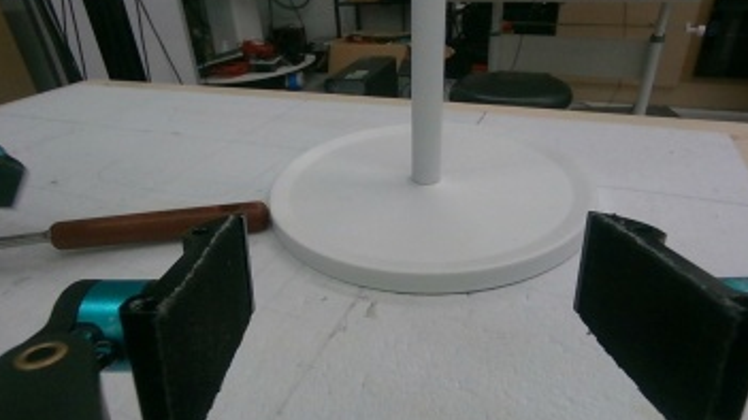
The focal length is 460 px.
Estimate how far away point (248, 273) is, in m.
0.112
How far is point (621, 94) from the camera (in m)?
2.214
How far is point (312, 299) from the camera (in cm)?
22.8
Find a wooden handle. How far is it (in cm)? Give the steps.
Location: (158, 227)
Opposite edges: (49, 237), (268, 215)
Size in pixels = sqrt((268 - 49)**2 + (237 - 215)**2) = 220 px
Real size ~ 12.5 cm
Distance = focal length * real size / size in pixels = 460 * 12.5 / 220 = 26.1 cm
